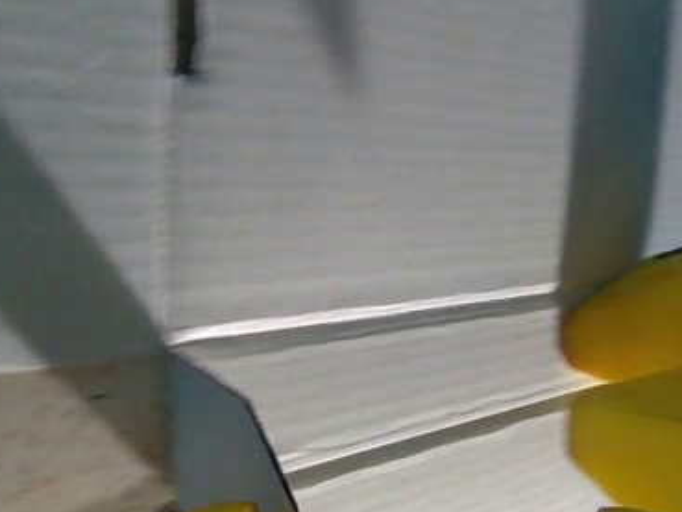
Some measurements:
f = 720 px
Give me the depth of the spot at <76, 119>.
approximately 114 mm

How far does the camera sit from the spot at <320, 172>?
approximately 139 mm

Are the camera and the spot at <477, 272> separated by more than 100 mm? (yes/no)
yes

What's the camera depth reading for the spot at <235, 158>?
approximately 129 mm

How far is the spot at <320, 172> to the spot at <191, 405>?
approximately 49 mm

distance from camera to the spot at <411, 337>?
approximately 158 mm

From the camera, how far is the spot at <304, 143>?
approximately 136 mm

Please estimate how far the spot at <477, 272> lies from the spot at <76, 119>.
approximately 92 mm

